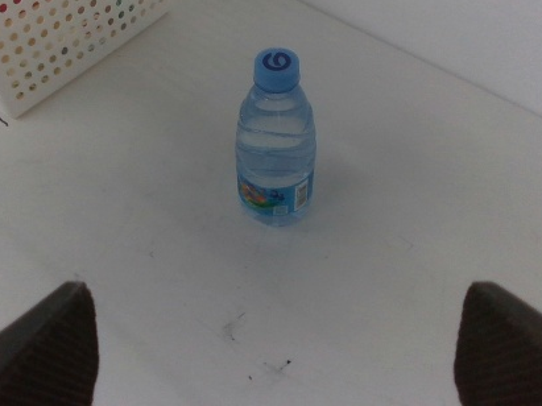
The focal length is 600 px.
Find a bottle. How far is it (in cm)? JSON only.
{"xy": [276, 141], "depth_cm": 44.0}
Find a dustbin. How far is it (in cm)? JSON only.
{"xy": [21, 12], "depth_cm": 53.9}
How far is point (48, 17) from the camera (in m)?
0.570
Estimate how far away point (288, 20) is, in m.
0.714
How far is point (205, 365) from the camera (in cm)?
44.9
